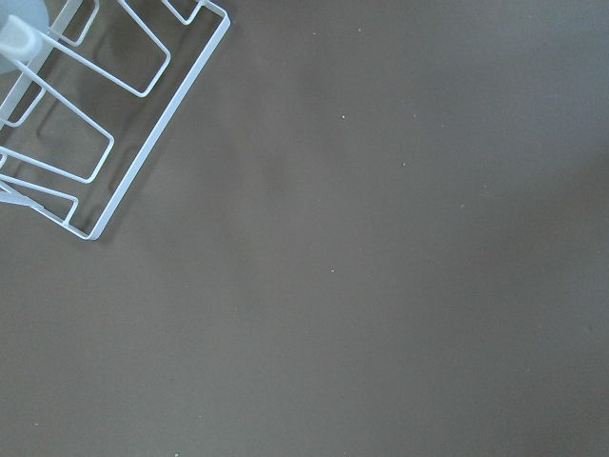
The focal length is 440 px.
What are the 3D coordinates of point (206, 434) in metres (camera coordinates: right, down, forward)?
(-0.081, 0.169, 0.367)

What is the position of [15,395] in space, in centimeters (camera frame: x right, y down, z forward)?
(-24.6, 14.0, 37.4)

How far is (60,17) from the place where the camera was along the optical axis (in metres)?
0.371

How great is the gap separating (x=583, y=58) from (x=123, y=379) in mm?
474

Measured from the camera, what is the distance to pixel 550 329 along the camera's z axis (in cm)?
36.5

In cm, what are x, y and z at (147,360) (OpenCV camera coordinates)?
(-13.2, 10.8, 37.1)

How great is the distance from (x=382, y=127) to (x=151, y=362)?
0.910 ft

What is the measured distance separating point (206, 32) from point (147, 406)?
31.9 cm

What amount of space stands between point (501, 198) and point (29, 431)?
1.457 feet

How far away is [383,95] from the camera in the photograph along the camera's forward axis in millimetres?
377

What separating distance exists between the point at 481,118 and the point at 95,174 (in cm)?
33.0

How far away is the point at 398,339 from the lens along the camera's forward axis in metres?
0.367

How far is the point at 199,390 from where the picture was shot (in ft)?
1.210

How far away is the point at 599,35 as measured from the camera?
1.227 ft

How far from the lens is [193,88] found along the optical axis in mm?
380

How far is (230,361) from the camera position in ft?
1.212

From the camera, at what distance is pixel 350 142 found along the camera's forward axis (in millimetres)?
376

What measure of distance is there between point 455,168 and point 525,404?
20.2 cm
